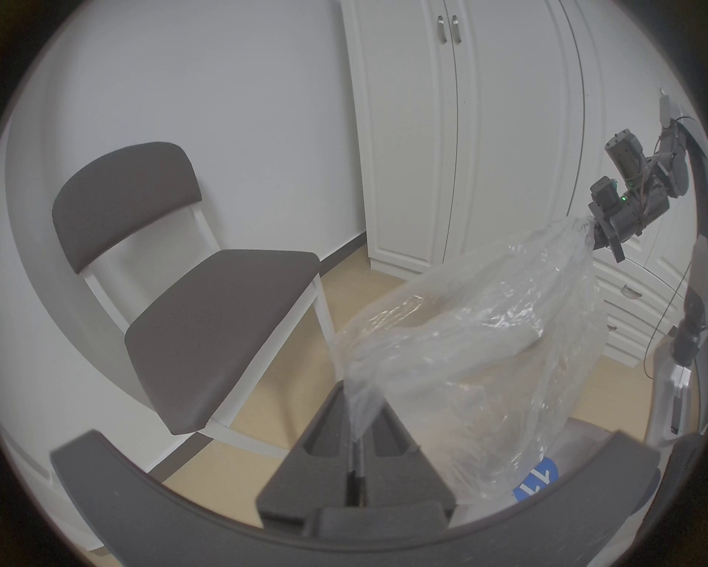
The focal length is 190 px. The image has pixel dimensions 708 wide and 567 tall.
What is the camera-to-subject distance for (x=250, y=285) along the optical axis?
32.9 cm

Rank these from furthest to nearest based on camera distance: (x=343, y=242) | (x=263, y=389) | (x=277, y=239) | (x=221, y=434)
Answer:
(x=343, y=242), (x=277, y=239), (x=263, y=389), (x=221, y=434)

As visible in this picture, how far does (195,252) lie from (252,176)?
1.120 ft

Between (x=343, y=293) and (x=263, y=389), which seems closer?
(x=263, y=389)

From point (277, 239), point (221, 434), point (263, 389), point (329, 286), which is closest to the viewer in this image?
point (221, 434)

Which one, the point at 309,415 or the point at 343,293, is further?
the point at 343,293

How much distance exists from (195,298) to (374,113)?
827 mm

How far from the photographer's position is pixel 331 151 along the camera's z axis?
33.04 inches

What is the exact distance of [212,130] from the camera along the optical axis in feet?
1.38

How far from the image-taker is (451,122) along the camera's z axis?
0.45 m

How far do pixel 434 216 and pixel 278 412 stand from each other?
899mm

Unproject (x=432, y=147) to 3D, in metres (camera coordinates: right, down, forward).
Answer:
(0.270, -0.468, 0.542)

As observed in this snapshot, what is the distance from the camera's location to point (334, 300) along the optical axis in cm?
92.7

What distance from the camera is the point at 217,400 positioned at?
17.4 centimetres

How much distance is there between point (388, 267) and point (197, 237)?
0.87 meters

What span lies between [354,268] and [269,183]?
651mm

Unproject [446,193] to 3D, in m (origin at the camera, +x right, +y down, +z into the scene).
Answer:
(0.333, -0.327, 0.613)

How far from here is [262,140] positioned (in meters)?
0.57

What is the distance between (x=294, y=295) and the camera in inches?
12.49

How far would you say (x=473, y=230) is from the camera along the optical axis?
0.62 meters

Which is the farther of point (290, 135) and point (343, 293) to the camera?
point (343, 293)

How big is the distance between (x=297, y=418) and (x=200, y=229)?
0.64 meters

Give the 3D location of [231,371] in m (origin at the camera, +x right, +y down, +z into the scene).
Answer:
(-0.153, 0.109, 0.198)
